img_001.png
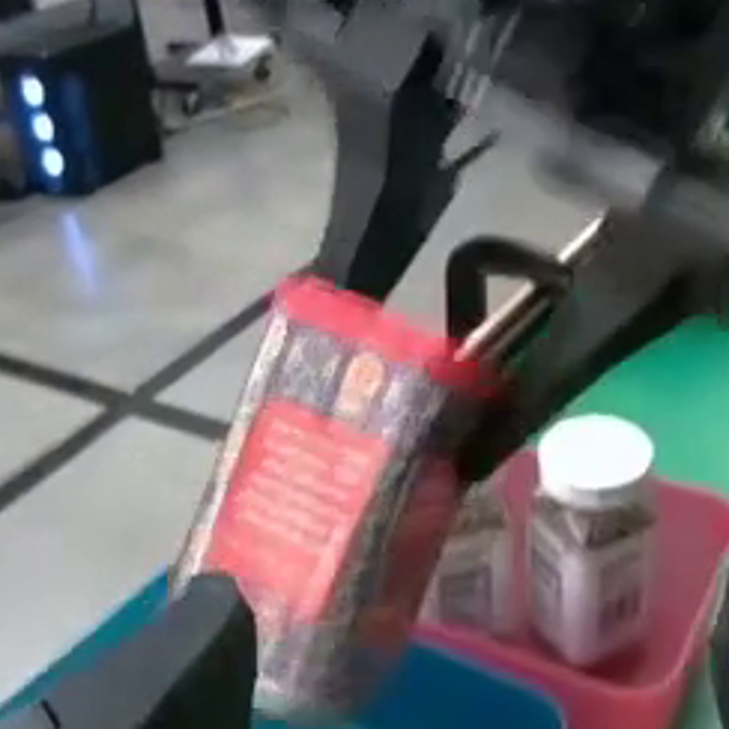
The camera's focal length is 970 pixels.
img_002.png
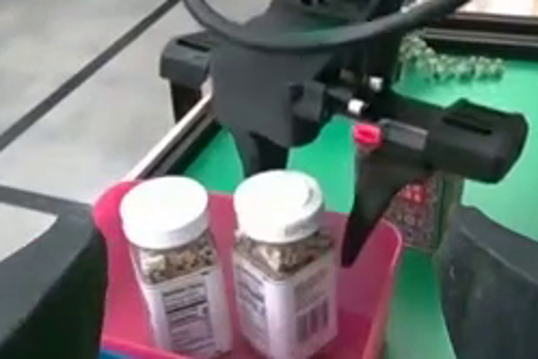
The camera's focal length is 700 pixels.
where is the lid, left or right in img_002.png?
left
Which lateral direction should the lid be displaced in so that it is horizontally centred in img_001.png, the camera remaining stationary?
left
